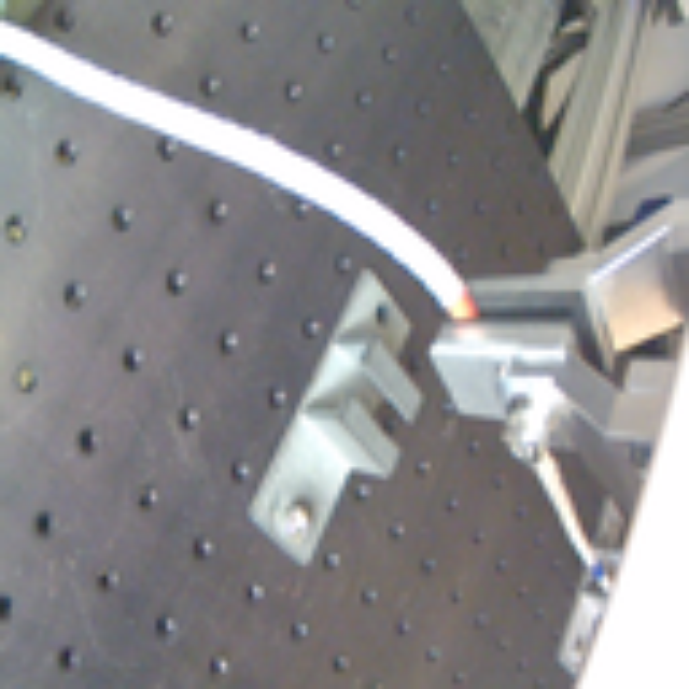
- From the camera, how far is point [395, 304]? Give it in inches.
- 9.4 inches.
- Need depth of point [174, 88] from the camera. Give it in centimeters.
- 18.5 centimeters.
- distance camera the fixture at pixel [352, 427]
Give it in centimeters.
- 19.3 centimeters.
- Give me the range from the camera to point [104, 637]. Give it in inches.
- 6.6 inches.
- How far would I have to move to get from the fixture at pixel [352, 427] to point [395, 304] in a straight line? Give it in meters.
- 0.060 meters.
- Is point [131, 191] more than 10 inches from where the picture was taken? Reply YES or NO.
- NO.
